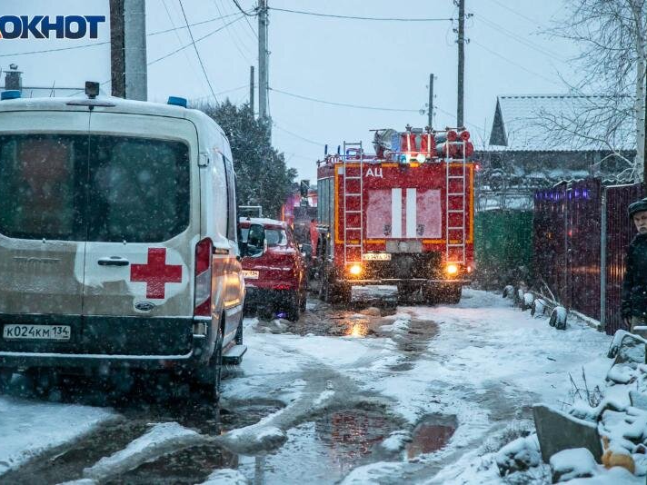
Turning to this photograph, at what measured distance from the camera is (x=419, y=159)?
1874 cm

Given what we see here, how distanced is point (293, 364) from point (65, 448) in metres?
4.57

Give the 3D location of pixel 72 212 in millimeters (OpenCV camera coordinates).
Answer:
(-2054, -249, 7321)

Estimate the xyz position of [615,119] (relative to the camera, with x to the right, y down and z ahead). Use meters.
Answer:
(5.91, -2.49, 18.29)

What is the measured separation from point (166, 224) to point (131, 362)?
1.16m

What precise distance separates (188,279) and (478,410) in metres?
2.99

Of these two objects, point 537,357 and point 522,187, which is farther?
point 522,187

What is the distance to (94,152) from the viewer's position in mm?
7382

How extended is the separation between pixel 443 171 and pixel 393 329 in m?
5.07

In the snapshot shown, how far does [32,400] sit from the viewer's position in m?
7.72

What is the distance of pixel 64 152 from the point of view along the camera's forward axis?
24.2 feet

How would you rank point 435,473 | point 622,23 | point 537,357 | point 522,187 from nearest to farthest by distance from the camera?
point 435,473, point 537,357, point 622,23, point 522,187

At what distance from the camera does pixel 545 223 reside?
1802 cm

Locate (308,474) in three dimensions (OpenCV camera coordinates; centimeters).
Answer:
(-10, 155, 601)

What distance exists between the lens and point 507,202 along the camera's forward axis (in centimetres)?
4245

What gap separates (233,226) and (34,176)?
2.57 meters

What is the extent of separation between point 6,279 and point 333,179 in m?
12.0

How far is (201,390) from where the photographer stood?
8265mm

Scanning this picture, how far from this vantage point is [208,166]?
7432mm

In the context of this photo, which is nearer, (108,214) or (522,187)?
(108,214)

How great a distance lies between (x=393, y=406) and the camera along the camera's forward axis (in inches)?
331

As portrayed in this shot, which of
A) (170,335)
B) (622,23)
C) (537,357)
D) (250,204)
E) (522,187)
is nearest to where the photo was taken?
(170,335)

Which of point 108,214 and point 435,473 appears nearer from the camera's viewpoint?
point 435,473
